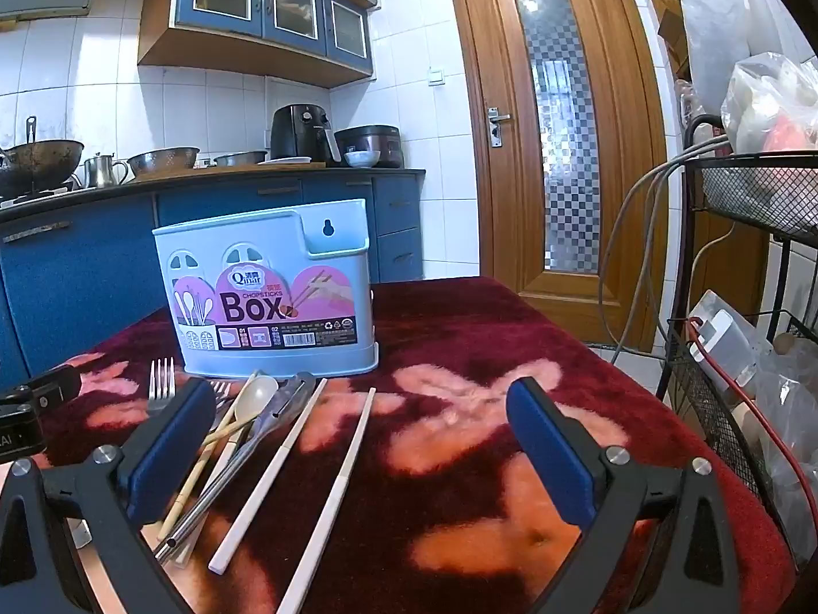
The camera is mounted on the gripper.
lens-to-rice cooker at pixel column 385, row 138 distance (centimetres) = 148.1
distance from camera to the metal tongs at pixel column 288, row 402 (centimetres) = 23.2
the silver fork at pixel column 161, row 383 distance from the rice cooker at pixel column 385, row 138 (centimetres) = 143.6
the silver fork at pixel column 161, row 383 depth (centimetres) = 27.1
